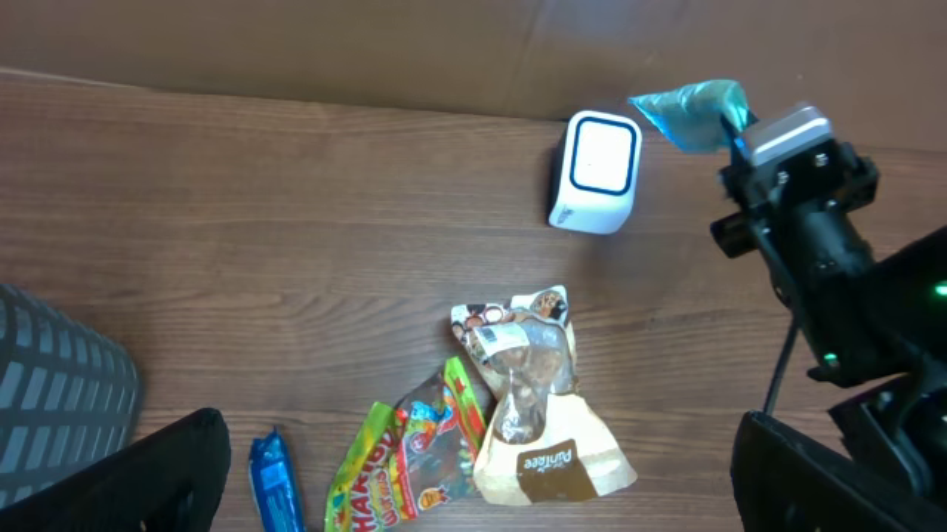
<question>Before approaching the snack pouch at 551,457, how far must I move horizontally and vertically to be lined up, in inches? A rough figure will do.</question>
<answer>right by 3, then down by 12</answer>
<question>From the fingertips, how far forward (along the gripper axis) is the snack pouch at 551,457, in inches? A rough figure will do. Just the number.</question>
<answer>11</answer>
